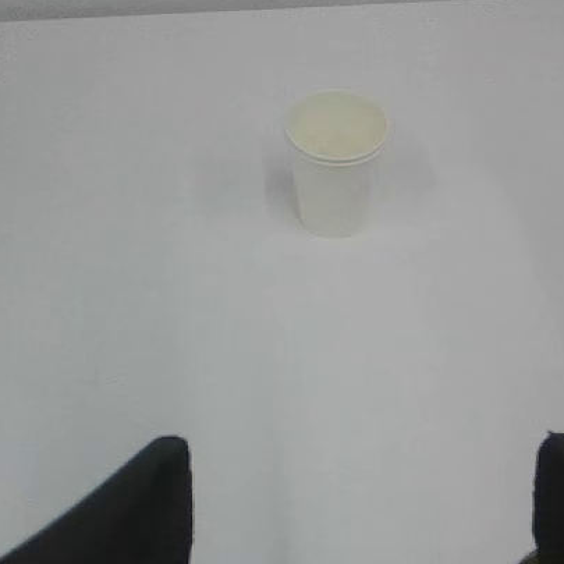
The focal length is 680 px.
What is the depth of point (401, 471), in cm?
40.7
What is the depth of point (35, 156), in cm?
55.6
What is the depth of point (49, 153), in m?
0.56
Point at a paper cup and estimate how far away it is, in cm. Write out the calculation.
Location: (337, 128)
Edge pixels: (336, 91), (336, 236)
Span in pixels = 236 - 91 = 145 px
Actual span ≈ 10.3 cm
Distance from the camera = focal length × actual span / span in pixels = 680 × 10.3 / 145 = 48.3 cm
